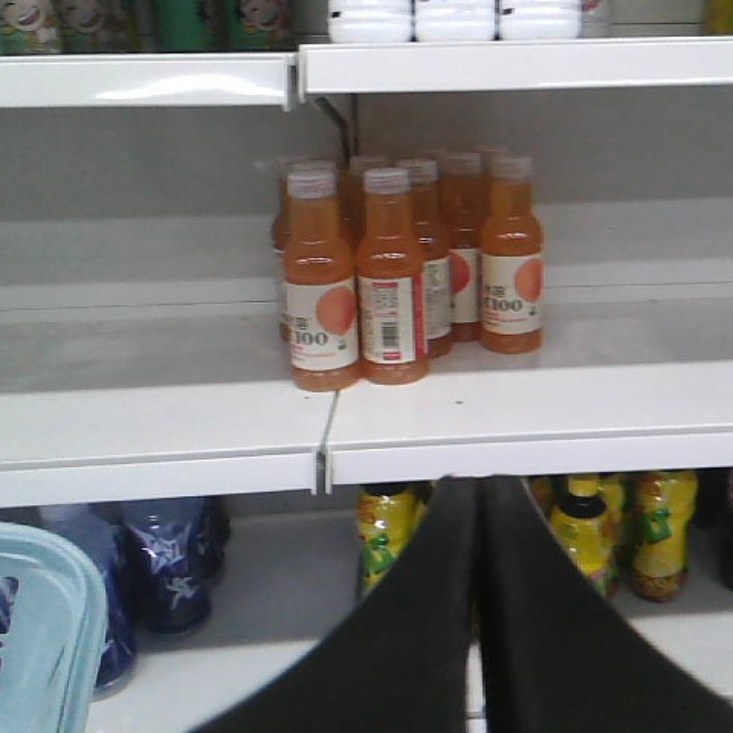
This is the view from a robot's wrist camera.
Q1. Give the vertical distance between the gripper's pointing direction and the blue basket near (49, 610) in the hand-mounted camera view.
A1. Approximately 167 mm down.

Q2. In which lateral direction, left or right, does the blue basket near (49, 610) sit relative to the gripper?
A2. Confirmed: left.

Q3. Along the direction of approach, how far does the blue basket near (49, 610) lie ahead of the tips?
A3. Approximately 180 mm.

